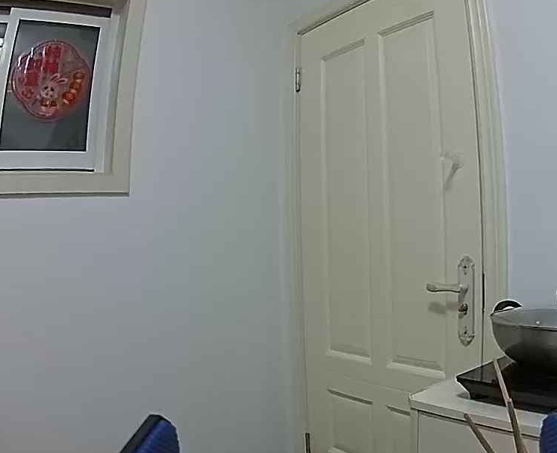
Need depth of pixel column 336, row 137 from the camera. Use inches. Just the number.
68.1

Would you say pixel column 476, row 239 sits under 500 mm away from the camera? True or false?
False.

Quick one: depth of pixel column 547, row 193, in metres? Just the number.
1.046

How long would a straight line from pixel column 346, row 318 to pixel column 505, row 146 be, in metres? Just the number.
0.846

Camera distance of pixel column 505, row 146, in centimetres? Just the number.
115.5

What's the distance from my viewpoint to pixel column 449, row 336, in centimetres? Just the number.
128.6

